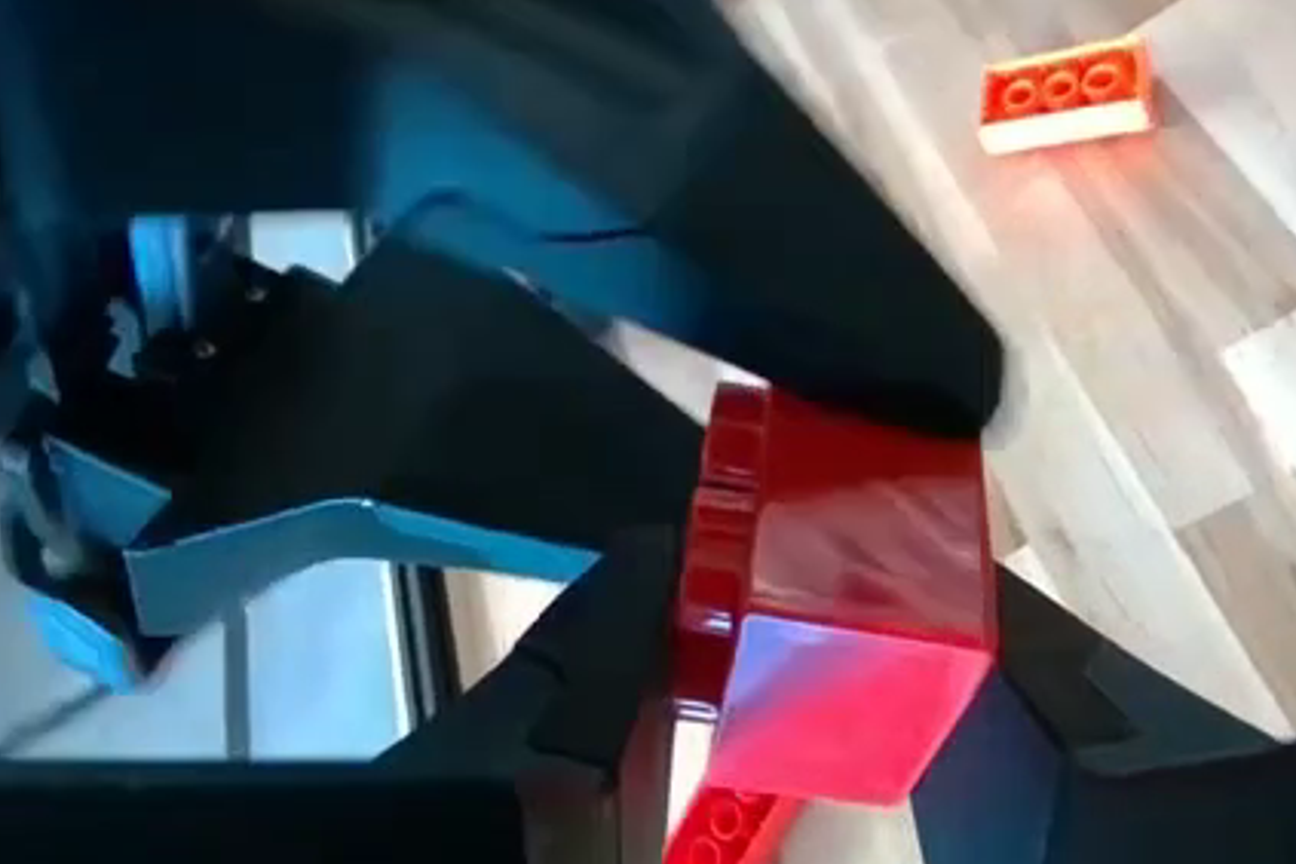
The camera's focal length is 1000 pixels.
How wide must the gripper open to fit around the orange block @ (1064,96) (centimetres)?
3.7 cm
Can you estimate how long the orange block @ (1064,96) is (centimetres)?
6.6 cm
